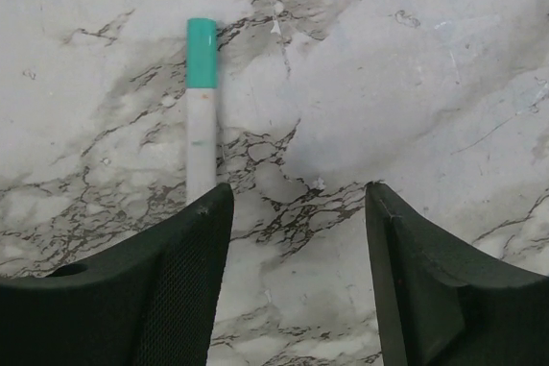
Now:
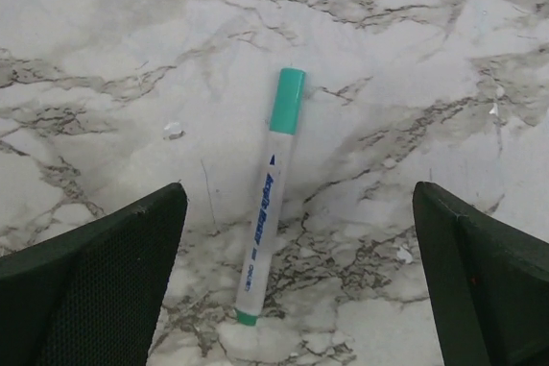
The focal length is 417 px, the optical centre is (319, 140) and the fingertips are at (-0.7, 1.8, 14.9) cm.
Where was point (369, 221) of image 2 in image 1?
[156, 166]
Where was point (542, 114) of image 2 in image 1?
[330, 26]
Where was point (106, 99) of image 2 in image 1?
out of view
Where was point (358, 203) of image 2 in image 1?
[141, 148]
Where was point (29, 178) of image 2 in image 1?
out of view
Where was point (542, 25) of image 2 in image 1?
out of view
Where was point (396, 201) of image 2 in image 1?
[181, 140]
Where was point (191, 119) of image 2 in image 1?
out of view
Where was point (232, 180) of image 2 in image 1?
out of view
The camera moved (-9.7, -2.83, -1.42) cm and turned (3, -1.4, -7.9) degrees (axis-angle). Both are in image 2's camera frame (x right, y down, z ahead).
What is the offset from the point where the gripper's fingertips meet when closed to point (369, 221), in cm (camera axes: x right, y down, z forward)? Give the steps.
In image 1: (156, 166)
Lens distortion: small
With the camera's turn undone = (156, 166) rotated by (-3, 1.4, 7.9) degrees = (164, 166)
Parallax in x = 164 - 369 = -205 px
Pixels from centre = 164 - 319 = -155 px
Depth = (focal length · move right - pixels from centre · move ahead) / parallax = (417 · (-9.7) - (-155) · (-1.42)) / (-205) = (-4044.9 - 220.1) / (-205) = -4265 / (-205) = 20.8 cm
Right of the camera = (x - centre x) · depth / focal length = (369 - 319) · 20.8 / 417 = 2.5 cm
Down from the camera = (y - centre y) · depth / focal length = (221 - 140) · 20.8 / 417 = 4.0 cm
Offset = (right, down, depth) - fingertips = (2.5, 4.0, 20.8) - (-0.7, 1.8, 14.9) = (3.2, 2.2, 5.9) cm
Is that point where the fingertips would close? no
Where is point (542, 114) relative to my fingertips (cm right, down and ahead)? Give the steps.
In image 1: (330, 26)
Lens distortion: small
With the camera's turn undone = (330, 26) rotated by (-3, 1.4, 7.9) degrees = (354, 52)
Parallax in x = 354 - 542 = -188 px
Pixels from centre = 354 - 319 = 35 px
Depth = (focal length · move right - pixels from centre · move ahead) / parallax = (417 · (-9.7) - 35 · (-1.42)) / (-188) = (-4044.9 - (-49.7)) / (-188) = -3995.2 / (-188) = 21.3 cm
Right of the camera = (x - centre x) · depth / focal length = (542 - 319) · 21.3 / 417 = 11.4 cm
Down from the camera = (y - centre y) · depth / focal length = (114 - 140) · 21.3 / 417 = -1.3 cm
Offset = (right, down, depth) - fingertips = (11.4, -1.3, 21.3) - (-0.7, 1.8, 14.9) = (12.1, -3.1, 6.4) cm
Is that point where the fingertips would close? no
